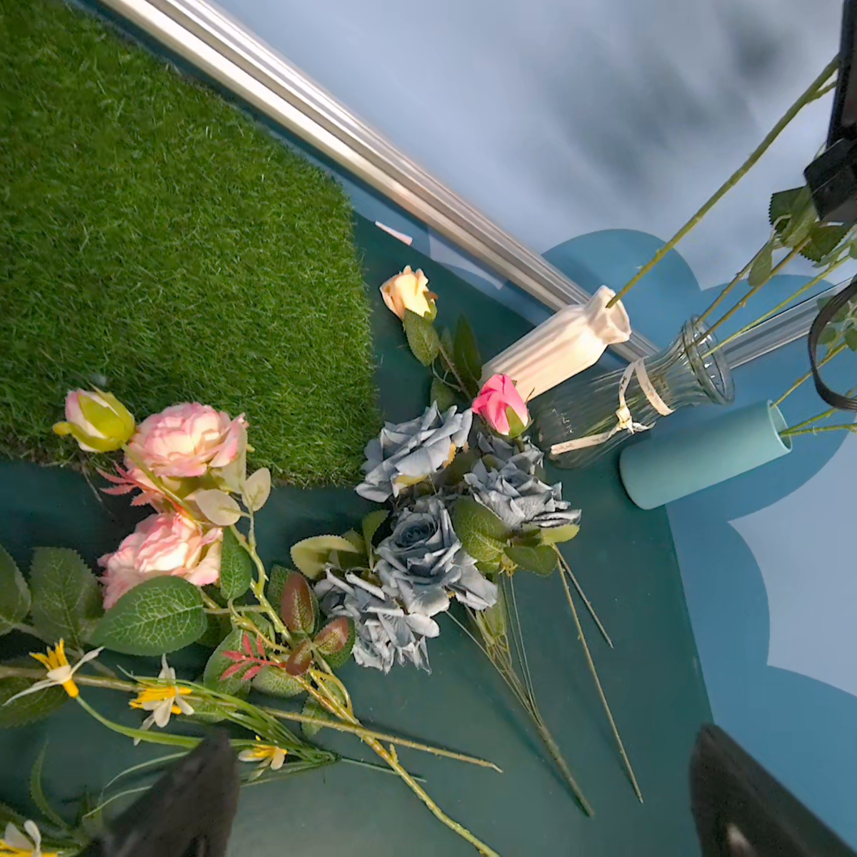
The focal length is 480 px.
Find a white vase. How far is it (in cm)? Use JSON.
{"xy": [559, 344], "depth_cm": 45.0}
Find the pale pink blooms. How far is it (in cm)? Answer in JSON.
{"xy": [185, 441], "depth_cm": 25.4}
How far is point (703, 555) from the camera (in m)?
0.782
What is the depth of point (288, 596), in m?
0.307
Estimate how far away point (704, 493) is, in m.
0.796
